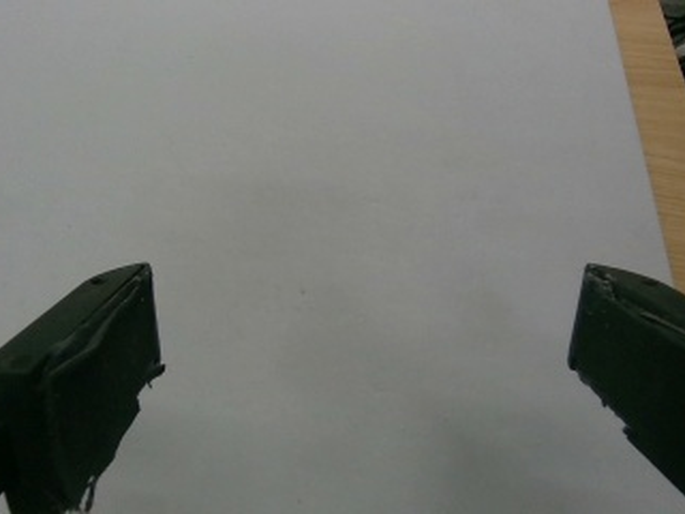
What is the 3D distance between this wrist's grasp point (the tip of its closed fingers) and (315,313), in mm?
38

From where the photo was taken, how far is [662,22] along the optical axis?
0.877 ft

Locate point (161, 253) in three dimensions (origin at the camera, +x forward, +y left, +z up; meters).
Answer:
(0.157, 0.063, 0.001)

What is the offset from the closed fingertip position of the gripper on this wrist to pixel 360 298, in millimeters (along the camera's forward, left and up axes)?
(38, -2, -5)

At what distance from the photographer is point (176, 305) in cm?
14.8

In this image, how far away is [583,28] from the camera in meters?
0.229

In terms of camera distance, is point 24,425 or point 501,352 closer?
point 24,425

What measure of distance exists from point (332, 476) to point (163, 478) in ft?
0.148

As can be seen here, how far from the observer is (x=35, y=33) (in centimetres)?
22.7

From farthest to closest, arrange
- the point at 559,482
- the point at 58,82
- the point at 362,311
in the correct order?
the point at 58,82, the point at 362,311, the point at 559,482

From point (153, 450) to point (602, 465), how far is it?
12.1 centimetres

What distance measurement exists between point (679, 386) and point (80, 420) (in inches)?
3.47

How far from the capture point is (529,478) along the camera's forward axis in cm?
12.4

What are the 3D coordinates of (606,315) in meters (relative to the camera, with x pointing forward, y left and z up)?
(0.085, -0.047, -0.011)

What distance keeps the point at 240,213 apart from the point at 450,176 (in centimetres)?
8.0

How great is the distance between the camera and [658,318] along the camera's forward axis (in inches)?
3.01

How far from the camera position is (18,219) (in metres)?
0.164

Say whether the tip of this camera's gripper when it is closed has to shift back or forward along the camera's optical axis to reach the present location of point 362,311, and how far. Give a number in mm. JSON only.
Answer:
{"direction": "forward", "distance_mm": 35}

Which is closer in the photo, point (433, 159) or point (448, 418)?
point (448, 418)

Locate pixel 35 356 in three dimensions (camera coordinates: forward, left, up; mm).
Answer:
(59, 41, -13)

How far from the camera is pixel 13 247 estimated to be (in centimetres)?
15.8

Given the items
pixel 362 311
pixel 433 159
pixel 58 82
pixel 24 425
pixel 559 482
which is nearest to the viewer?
pixel 24 425

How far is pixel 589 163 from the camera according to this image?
0.182 metres

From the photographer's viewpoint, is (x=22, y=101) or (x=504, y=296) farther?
(x=22, y=101)

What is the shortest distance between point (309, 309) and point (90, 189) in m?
0.098

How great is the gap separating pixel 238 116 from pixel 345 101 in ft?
0.151

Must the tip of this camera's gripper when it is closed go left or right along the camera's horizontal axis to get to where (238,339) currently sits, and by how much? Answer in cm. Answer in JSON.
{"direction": "left", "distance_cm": 3.6}
